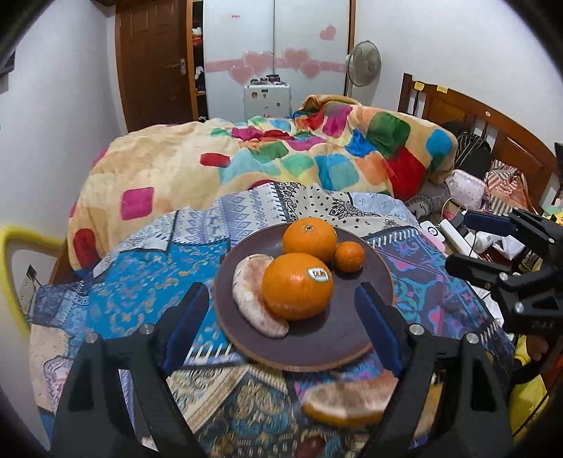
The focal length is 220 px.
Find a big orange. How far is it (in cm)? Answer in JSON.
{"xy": [298, 280], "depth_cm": 17.5}
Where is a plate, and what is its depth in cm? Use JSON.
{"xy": [327, 341], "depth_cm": 17.9}
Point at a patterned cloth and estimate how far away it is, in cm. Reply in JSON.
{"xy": [155, 171], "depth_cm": 48.2}
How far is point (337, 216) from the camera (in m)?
0.389
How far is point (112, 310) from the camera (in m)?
0.195
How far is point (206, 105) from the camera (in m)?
1.622
